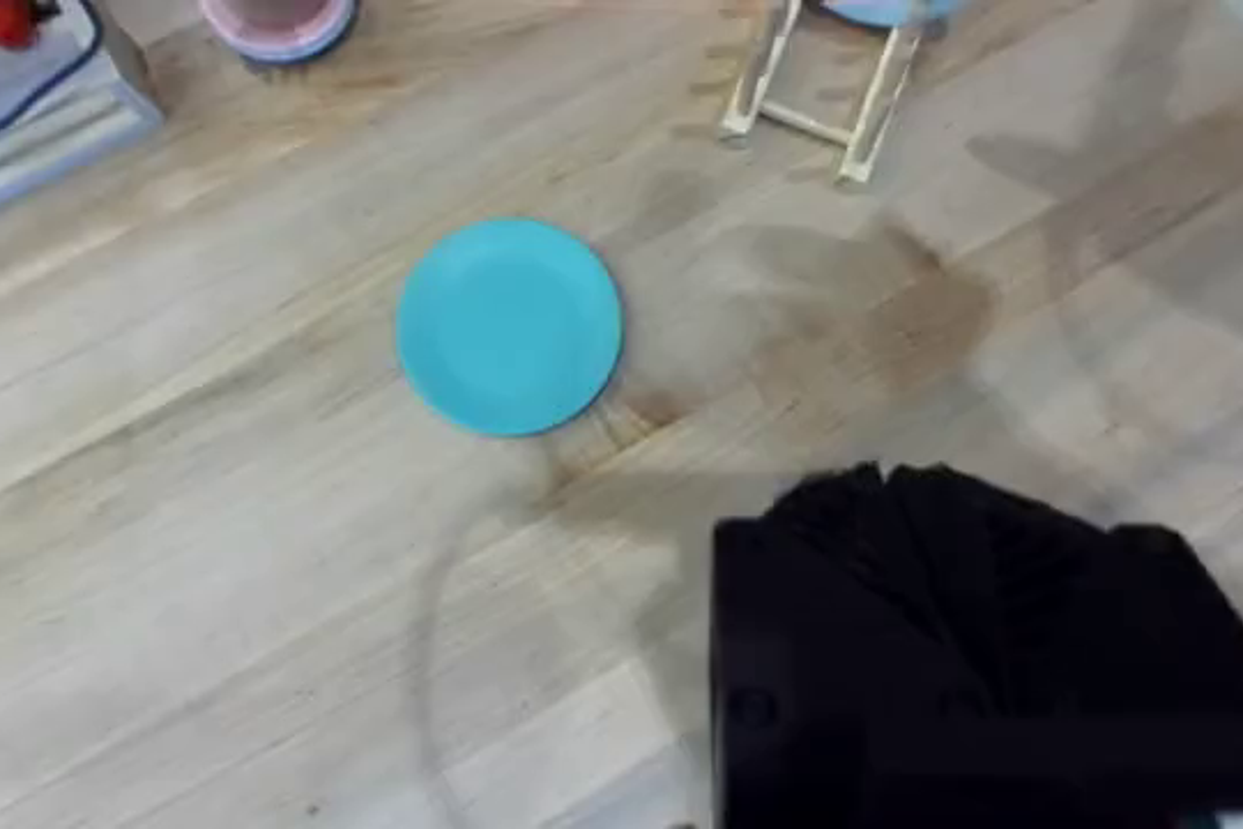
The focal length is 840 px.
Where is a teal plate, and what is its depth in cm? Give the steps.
Position in the image: (509, 328)
Edges: (397, 326), (624, 326)
Apparent span = 624 - 397 = 227 px
Physical span ≈ 11.7 cm
Depth = focal length × physical span / apparent span = 840 × 11.7 / 227 = 43.3 cm
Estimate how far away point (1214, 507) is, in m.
0.45
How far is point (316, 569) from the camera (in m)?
0.42
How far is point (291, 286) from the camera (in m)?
0.44
